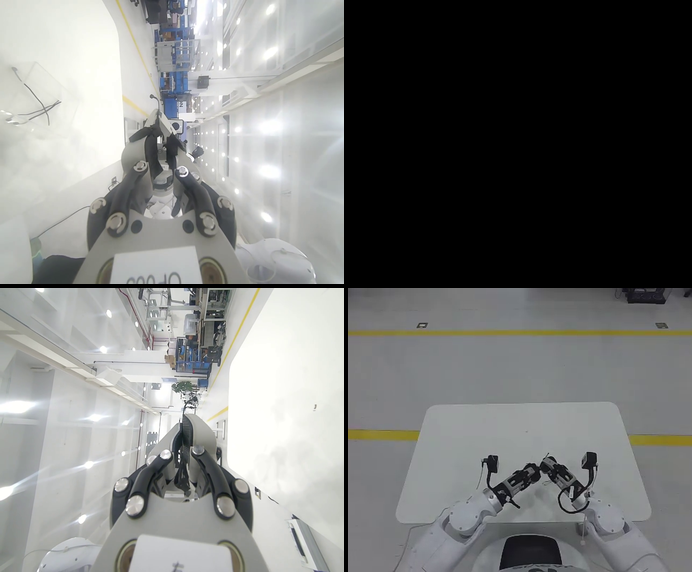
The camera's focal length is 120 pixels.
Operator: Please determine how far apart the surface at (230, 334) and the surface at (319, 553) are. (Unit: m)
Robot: Around 3.73m
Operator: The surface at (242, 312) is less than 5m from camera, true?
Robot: Yes
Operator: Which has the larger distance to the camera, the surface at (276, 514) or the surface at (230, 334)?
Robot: The surface at (230, 334)
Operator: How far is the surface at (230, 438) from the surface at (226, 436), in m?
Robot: Around 2.32m
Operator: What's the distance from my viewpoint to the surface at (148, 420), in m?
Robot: Around 8.51m
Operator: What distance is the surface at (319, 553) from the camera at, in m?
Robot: Around 0.76m
